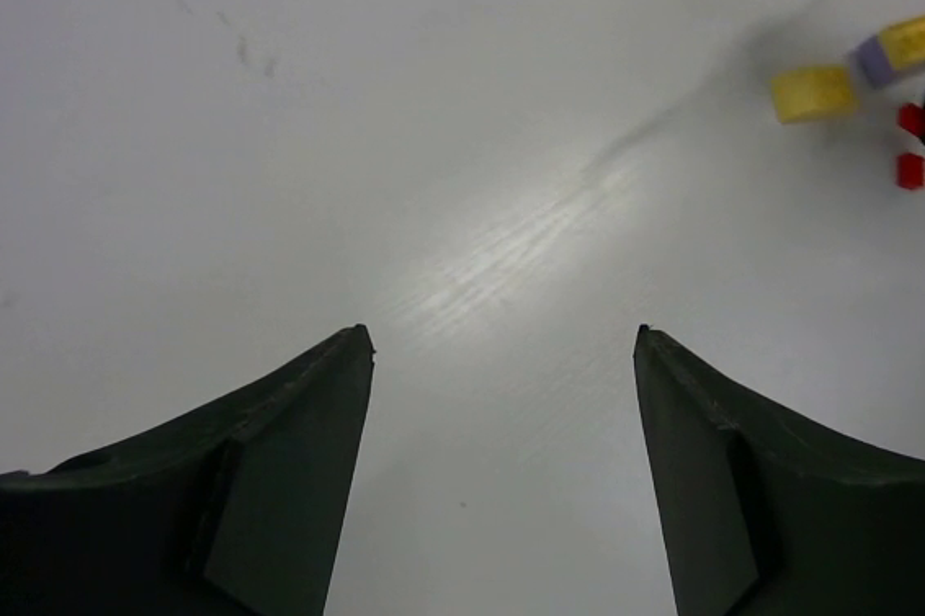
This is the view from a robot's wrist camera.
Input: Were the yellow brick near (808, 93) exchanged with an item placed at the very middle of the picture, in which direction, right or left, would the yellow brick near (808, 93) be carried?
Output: left
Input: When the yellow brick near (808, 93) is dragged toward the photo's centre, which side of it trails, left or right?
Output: right
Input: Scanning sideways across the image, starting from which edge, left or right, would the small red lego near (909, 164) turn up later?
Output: left
